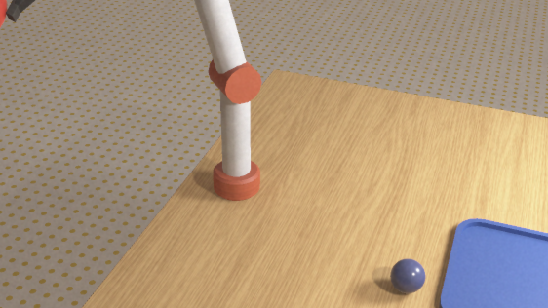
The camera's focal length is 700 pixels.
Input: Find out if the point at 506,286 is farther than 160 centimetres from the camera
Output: No.
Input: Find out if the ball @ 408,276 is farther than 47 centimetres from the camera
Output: Yes.
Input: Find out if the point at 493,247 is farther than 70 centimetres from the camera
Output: Yes.
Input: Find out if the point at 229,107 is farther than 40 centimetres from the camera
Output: Yes.
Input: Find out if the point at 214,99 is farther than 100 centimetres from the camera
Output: Yes.
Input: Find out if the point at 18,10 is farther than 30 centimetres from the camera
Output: Yes.
